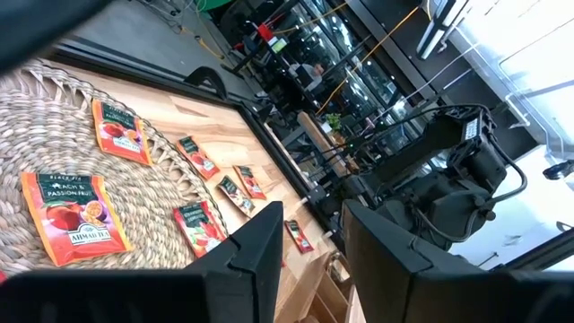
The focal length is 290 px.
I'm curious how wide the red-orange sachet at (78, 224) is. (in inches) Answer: Approximately 2.5 inches.
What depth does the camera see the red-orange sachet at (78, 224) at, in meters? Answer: It's 0.220 meters away.
